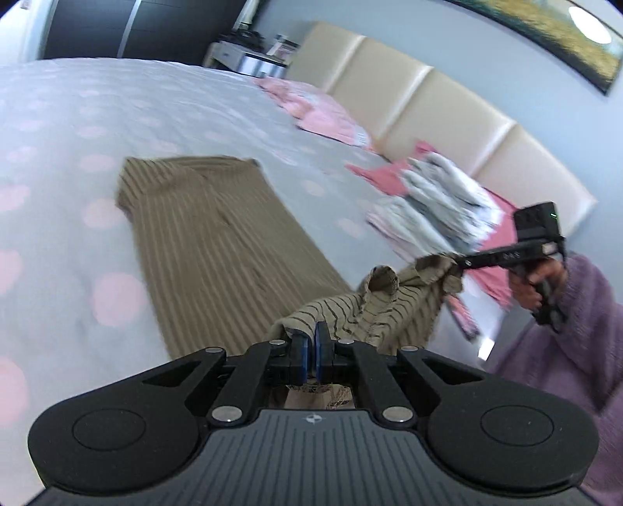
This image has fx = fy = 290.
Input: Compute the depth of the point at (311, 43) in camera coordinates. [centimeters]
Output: 141.8
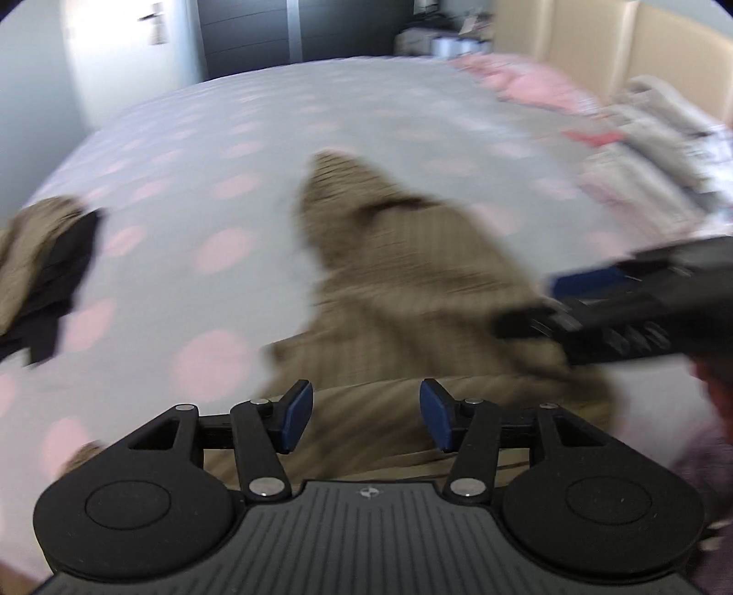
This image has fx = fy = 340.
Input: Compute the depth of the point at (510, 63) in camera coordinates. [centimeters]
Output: 99.4
